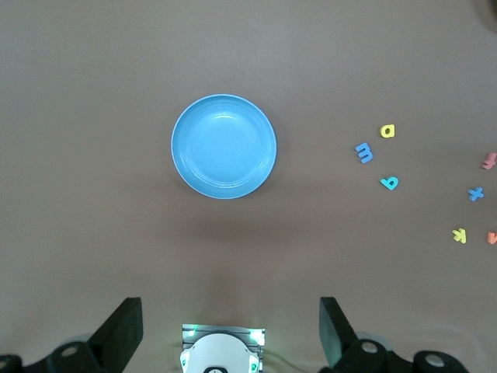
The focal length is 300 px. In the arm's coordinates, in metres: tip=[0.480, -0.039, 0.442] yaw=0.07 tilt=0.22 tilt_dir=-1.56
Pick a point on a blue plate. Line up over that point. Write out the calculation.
Blue plate: at (223, 141)
Where the gripper would land: (247, 153)
Offset right in the image ≈ -0.047 m
Offset up in the image ≈ 0.023 m
Image right, in the arm's axes = (cos(yaw), sin(yaw)) = (cos(0.07), sin(0.07)) = (0.998, 0.070)
Image up, in the arm's axes = (-sin(yaw), cos(yaw)) = (-0.070, 0.998)
Move = offset right × image right + offset up × image up = -0.047 × (0.998, 0.070) + 0.023 × (-0.070, 0.998) = (-0.049, 0.020) m
Target = tip + move = (0.480, -0.039) + (-0.049, 0.020) = (0.431, -0.019) m
Distance to move = √((-0.049)² + 0.020²) = 0.053 m
Already lined up (within 0.02 m)? 0.053 ≥ 0.02, so no
